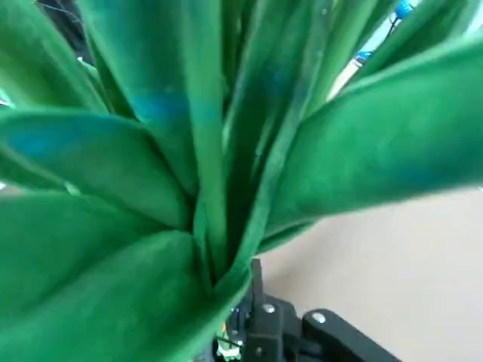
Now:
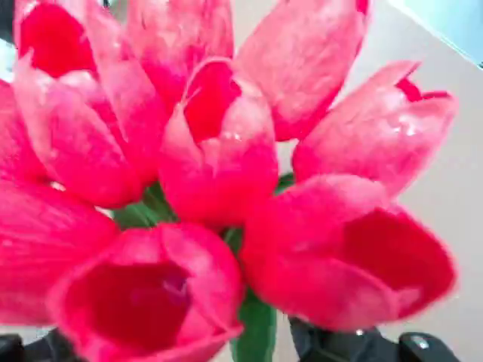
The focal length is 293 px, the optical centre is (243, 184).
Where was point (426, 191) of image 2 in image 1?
[421, 287]
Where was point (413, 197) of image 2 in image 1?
[409, 291]
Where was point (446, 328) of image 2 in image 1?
out of view
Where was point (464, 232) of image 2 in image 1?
[452, 332]
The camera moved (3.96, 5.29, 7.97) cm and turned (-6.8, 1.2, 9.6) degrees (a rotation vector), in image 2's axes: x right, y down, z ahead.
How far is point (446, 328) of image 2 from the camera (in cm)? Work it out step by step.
Match in image 1: out of view, so can't triangulate
Depth ≈ 37.7 cm
